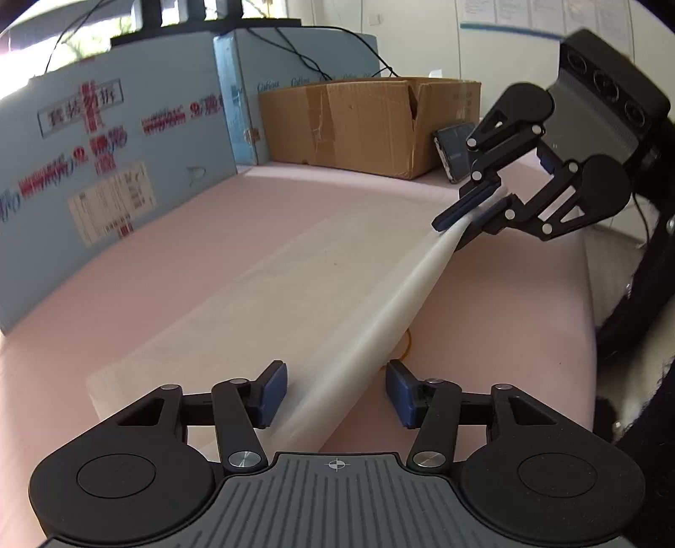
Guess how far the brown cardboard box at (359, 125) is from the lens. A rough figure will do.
40 cm
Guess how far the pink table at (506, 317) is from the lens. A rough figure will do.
19 cm
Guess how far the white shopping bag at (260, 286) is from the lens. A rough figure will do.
25 cm
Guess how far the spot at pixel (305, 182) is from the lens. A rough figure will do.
44 cm
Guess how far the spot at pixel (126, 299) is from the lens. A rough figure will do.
25 cm
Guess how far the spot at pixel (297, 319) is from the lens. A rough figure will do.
21 cm
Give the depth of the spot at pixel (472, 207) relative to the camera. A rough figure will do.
20 cm
